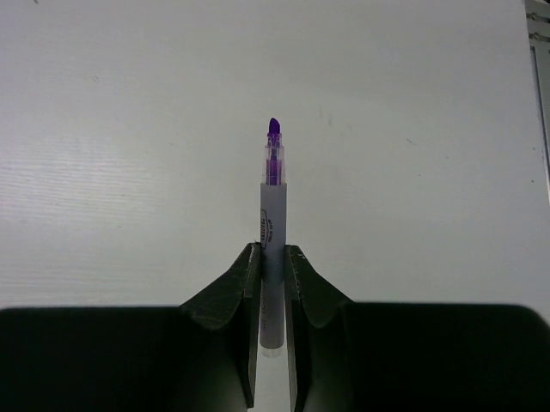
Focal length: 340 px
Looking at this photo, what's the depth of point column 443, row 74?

0.377 metres

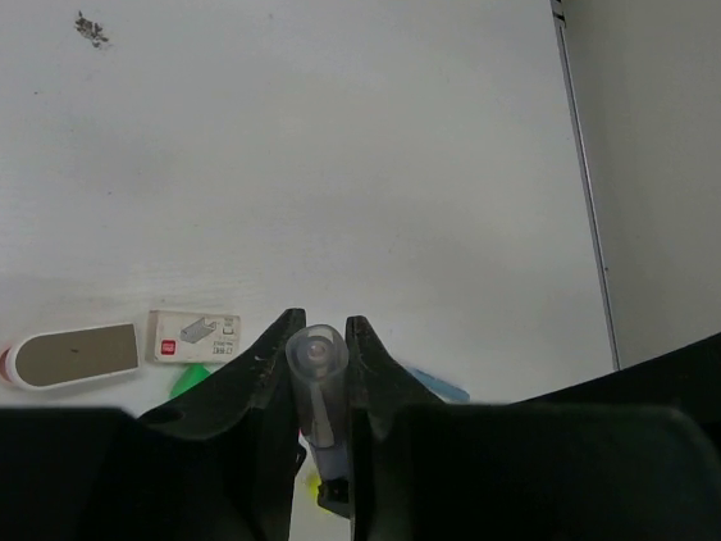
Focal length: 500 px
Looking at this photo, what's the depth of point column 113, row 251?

0.288 metres

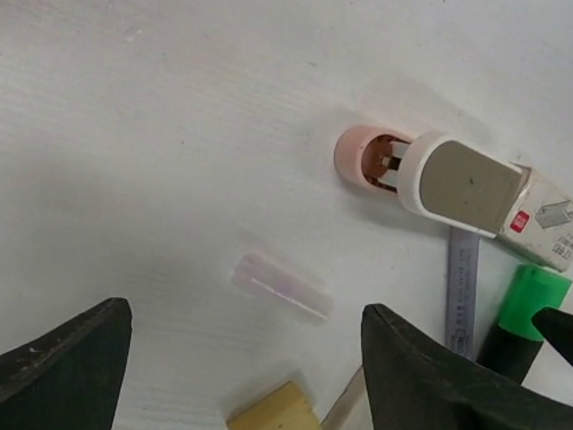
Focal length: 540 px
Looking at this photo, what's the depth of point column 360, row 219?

0.208 metres

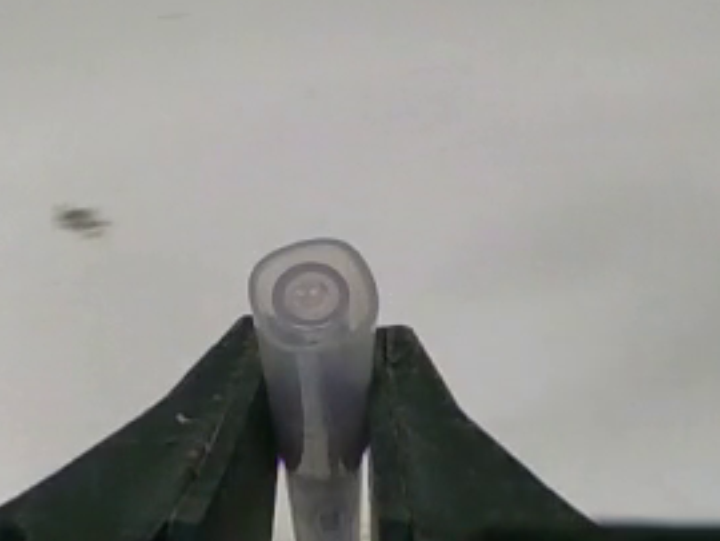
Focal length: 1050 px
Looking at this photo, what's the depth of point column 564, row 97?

0.585 metres

